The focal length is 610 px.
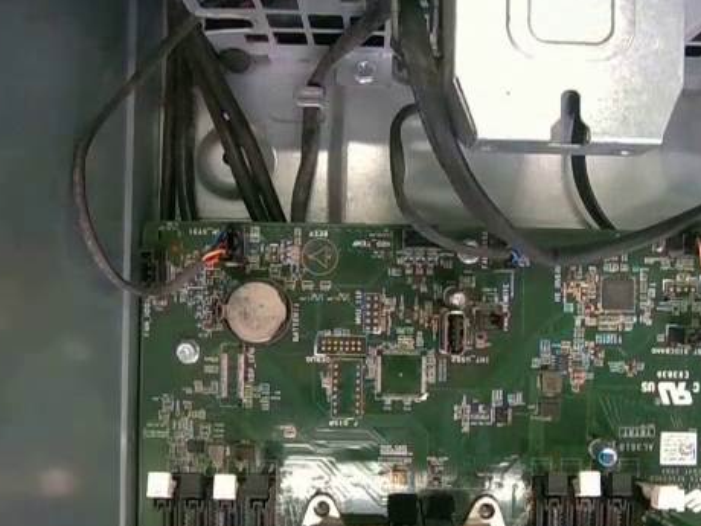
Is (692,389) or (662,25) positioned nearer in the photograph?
(662,25)

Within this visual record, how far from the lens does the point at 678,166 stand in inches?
8.48

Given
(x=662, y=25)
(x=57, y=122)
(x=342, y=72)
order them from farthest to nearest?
(x=342, y=72) → (x=57, y=122) → (x=662, y=25)

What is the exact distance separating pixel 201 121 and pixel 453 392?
0.433ft

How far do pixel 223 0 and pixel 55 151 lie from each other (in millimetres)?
67

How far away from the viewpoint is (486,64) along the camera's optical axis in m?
0.124

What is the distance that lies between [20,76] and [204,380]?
10.6cm

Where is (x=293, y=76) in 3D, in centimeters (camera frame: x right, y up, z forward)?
(-2.1, 6.8, 22.6)

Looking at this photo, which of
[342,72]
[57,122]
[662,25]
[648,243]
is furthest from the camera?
[342,72]

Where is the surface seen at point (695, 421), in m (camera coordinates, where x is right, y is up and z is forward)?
(0.119, -0.054, 0.198)

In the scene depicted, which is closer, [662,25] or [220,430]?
[662,25]

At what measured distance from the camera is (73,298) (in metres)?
0.169

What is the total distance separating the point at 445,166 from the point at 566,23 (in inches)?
1.57

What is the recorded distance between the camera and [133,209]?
8.02 inches

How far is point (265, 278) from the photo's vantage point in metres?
0.206

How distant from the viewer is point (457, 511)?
0.655 feet

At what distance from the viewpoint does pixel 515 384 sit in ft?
0.661

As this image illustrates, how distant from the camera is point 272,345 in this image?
0.206 metres

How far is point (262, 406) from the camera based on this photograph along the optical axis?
0.205m

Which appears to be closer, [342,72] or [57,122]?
[57,122]

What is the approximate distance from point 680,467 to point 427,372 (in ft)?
0.307

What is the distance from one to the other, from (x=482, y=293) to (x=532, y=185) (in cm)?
4.6

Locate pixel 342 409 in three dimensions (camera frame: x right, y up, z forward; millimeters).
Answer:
(-3, -49, 203)
